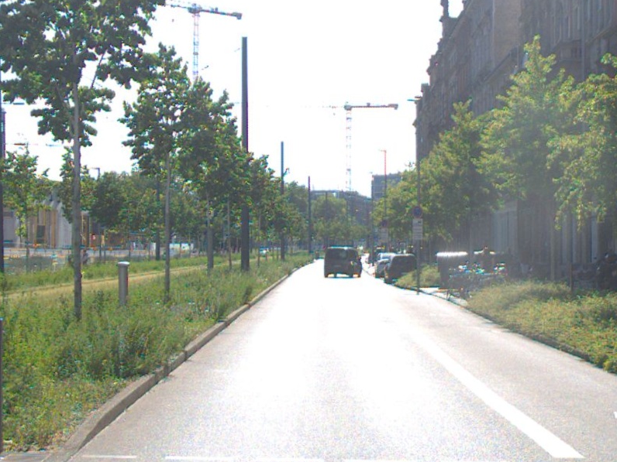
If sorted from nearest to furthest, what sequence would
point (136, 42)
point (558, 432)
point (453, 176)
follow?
1. point (558, 432)
2. point (136, 42)
3. point (453, 176)

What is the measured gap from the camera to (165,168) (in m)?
26.6

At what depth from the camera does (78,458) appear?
9.26 meters

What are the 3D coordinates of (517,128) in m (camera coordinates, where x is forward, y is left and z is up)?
(36.81, -6.18, 2.89)

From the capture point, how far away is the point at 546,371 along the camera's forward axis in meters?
17.3

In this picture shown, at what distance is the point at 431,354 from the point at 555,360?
76.7 inches

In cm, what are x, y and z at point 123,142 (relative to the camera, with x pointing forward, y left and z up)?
(2659, 389, 178)

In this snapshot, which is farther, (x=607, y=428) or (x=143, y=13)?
(x=143, y=13)

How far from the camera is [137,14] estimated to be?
16.0m

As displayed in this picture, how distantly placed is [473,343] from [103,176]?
5637cm

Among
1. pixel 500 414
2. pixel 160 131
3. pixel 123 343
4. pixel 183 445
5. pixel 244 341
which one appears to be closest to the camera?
pixel 183 445

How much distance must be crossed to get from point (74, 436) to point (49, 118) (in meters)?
7.57

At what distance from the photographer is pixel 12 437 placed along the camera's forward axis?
10031 mm

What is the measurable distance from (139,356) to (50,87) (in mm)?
3777

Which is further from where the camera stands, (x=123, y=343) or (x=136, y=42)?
(x=136, y=42)

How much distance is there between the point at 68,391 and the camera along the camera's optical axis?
39.9ft

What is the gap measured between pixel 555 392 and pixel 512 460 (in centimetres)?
534

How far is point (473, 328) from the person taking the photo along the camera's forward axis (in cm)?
2777

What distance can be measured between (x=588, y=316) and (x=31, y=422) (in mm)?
15308

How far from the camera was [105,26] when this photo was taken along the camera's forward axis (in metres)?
17.1

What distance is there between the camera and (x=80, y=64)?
55.0 feet

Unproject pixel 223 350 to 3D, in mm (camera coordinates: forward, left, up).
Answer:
(19450, 1318, -1779)

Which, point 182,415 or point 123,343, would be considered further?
point 123,343
